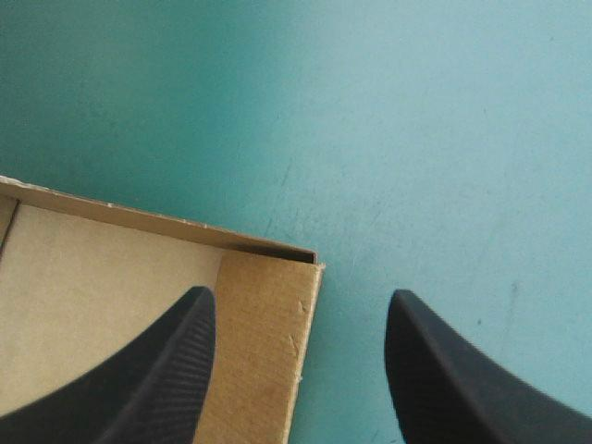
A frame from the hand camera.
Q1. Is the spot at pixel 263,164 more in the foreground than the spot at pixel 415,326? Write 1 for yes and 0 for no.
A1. 0

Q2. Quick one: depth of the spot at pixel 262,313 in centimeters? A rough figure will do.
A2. 29

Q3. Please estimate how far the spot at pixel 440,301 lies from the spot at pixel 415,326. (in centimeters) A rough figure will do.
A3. 27

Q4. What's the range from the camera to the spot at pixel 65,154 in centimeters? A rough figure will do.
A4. 39

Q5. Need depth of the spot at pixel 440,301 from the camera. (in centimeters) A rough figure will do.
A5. 35

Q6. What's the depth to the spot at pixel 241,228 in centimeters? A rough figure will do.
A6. 37

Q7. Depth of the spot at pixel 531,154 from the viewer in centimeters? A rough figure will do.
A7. 37

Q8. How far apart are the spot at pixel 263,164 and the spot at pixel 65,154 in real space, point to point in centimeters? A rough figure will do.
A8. 17

